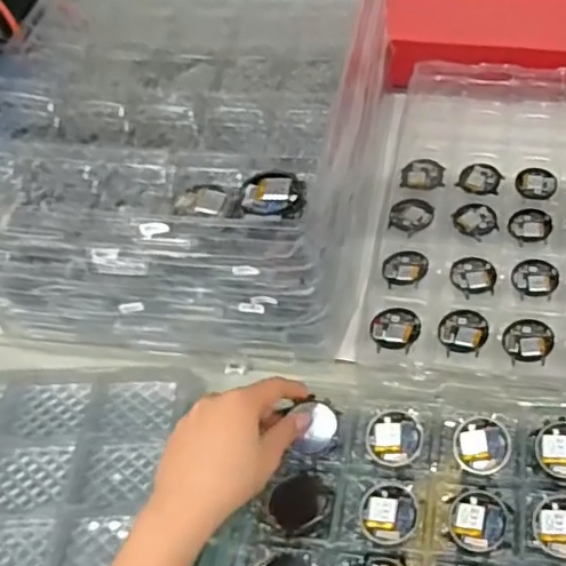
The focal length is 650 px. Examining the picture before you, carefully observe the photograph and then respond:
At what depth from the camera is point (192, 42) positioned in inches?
24.83

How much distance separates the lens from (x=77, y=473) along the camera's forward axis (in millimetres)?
557

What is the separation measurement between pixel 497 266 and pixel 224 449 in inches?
12.18

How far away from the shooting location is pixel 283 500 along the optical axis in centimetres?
50.0

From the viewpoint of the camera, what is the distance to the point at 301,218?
47.1 cm

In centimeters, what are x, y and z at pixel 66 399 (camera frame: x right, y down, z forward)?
(-17.4, 10.1, 60.9)

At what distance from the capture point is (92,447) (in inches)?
22.49

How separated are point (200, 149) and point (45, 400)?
0.254 meters

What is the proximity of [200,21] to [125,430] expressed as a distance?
37.3 cm

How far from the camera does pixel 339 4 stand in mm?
632

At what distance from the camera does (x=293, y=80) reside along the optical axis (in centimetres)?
58.3

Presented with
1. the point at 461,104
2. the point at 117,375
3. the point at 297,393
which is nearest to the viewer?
the point at 297,393

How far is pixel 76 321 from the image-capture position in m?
0.592

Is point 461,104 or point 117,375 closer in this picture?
point 117,375

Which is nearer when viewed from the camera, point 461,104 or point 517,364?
point 517,364

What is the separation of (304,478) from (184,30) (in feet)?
1.366

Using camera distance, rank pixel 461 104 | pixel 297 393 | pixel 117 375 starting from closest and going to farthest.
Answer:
pixel 297 393 < pixel 117 375 < pixel 461 104

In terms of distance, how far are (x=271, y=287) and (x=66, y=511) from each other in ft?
0.744

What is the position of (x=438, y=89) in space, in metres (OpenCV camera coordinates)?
(0.194, -0.235, 0.772)

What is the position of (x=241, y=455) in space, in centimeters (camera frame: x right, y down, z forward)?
(-2.2, 11.3, 43.5)

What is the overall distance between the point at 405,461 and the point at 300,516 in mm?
89

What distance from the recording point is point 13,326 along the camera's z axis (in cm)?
63.0
